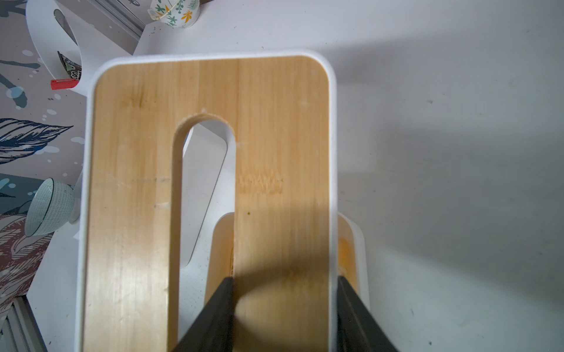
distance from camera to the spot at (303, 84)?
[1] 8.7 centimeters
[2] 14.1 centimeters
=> [1] 8.7 centimeters
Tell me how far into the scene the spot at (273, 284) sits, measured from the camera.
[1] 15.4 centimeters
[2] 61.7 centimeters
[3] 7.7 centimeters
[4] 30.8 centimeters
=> [3] 7.7 centimeters
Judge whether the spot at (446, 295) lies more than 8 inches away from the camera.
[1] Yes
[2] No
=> [2] No
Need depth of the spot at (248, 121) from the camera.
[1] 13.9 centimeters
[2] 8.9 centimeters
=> [2] 8.9 centimeters
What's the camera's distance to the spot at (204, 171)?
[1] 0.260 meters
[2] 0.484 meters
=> [1] 0.260 meters
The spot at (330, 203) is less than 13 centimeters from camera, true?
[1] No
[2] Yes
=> [2] Yes
